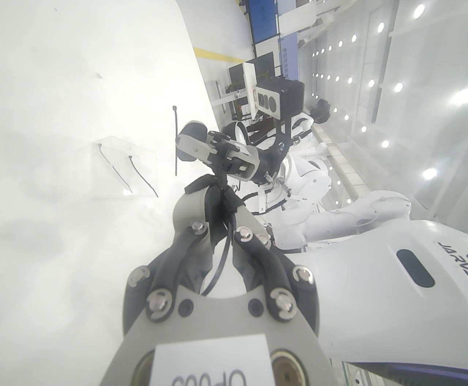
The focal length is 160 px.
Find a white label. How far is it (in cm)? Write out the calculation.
Location: (238, 361)
Endpoints: (154, 360), (270, 360)
Apparent size = 270 − 154 = 116 px
Real size ≈ 3.3 cm
Depth = focal length × real size / apparent size = 160 × 3.3 / 116 = 4.6 cm
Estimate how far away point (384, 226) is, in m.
0.376
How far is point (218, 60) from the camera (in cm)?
280.8
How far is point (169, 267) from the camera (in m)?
0.072
